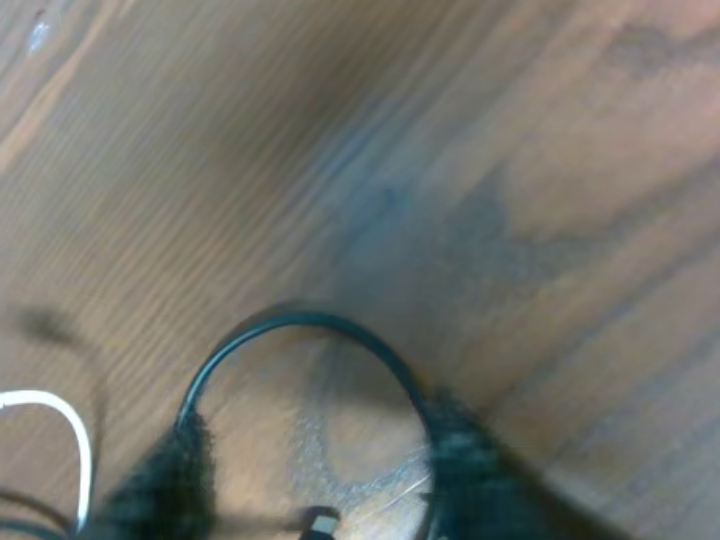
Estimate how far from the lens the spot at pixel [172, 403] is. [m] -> 0.190 m
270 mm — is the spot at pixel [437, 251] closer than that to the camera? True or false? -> true
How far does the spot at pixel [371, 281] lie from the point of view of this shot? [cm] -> 17.6 cm
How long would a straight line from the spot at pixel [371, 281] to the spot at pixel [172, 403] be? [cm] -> 9.1 cm
